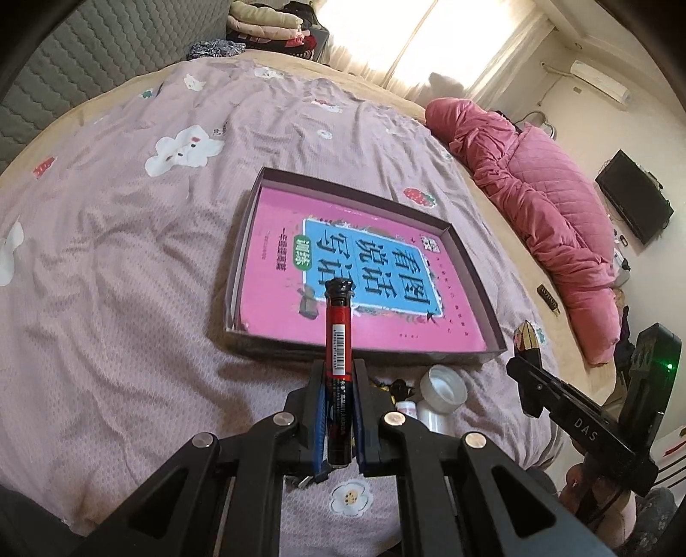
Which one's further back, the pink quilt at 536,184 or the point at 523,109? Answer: The point at 523,109 is more distant.
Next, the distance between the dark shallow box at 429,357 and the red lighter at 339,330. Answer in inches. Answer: Looks like 6.1 inches.
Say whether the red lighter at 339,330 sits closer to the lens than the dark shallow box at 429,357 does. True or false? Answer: True
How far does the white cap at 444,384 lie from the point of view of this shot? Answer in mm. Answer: Looks like 238 millimeters.
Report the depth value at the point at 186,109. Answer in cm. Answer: I'd say 33.0 centimeters.
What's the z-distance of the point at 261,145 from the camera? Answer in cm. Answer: Around 36.7 centimeters.
